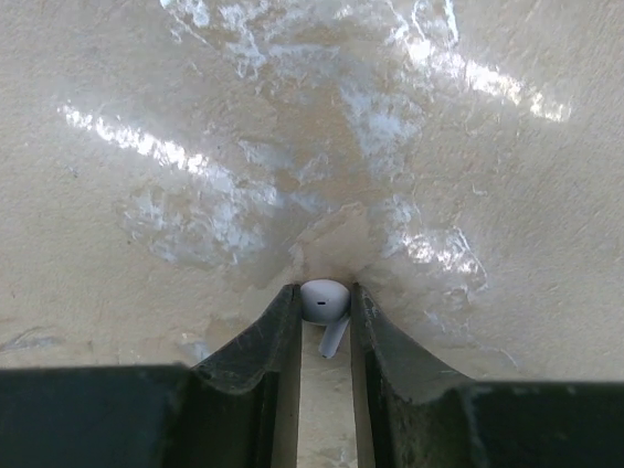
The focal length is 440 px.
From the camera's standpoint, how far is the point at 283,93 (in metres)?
0.129

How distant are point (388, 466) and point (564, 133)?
0.112 m

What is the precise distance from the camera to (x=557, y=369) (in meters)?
0.156

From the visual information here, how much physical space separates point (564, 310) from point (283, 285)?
10.0 centimetres

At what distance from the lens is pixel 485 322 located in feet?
0.497

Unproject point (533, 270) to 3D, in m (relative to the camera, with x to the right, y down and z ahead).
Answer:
(0.075, 0.013, 0.143)

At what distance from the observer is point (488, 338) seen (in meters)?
0.154

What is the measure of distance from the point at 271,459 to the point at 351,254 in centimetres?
8.8

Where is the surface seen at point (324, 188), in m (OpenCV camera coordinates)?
(0.004, -0.014, 0.139)

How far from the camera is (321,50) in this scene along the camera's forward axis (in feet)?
0.409

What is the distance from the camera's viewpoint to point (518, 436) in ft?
0.097

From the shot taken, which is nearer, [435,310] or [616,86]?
[616,86]

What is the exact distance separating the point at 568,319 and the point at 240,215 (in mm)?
120

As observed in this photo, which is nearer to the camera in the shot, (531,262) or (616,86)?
(616,86)

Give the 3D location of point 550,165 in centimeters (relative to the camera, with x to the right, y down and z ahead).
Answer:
(7.4, -2.1, 13.1)

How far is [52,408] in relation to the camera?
3.3cm

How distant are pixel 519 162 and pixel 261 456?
0.374ft

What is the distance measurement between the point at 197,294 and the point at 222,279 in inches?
0.44

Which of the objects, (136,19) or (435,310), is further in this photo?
(435,310)

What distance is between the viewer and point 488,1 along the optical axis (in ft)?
0.384

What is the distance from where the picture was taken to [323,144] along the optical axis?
0.134 meters
